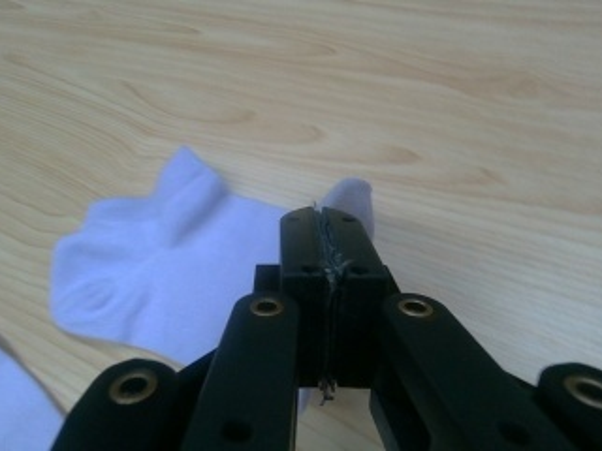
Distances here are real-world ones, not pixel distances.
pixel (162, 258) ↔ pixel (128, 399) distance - 13 centimeters
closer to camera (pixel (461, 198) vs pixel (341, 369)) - Pixel (341, 369)
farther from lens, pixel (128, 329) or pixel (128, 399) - Pixel (128, 329)
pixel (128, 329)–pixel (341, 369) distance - 12 centimeters
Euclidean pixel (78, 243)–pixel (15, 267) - 4 centimeters
